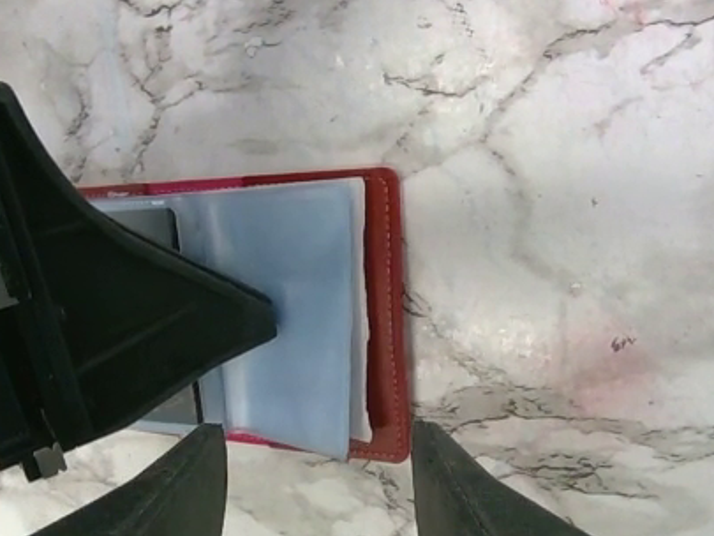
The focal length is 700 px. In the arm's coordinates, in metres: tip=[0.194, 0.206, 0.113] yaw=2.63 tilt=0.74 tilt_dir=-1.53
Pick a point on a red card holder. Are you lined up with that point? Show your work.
Red card holder: pixel (388, 385)
Where the gripper would land if it went straight down: (451, 337)
Gap right in the picture: about -0.018 m
Gap up in the picture: about -0.016 m
Picture right, in the arm's axes = (cos(yaw), sin(yaw)) = (cos(2.63), sin(2.63)) = (-0.872, 0.490)
Picture up, in the arm's axes = (-sin(yaw), cos(yaw)) = (-0.490, -0.872)
Move = gap right * picture right + gap up * picture up = -0.018 * (-0.872, 0.490) + (-0.016) * (-0.490, -0.872) = (0.024, 0.005) m
Target = tip + move = (0.194, 0.206) + (0.024, 0.005) = (0.218, 0.211) m
Distance to move = sqrt(0.024^2 + 0.005^2) = 0.025 m
Lined up (within 0.02 m)? 0.025 >= 0.02, so no
